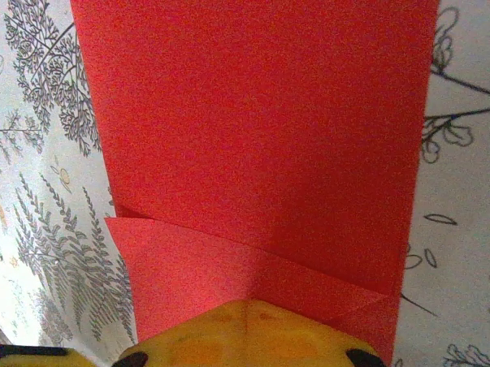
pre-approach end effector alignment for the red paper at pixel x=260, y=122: 0.1 in to the right, then 2.2 in up
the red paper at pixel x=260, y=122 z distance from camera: 2.9 in
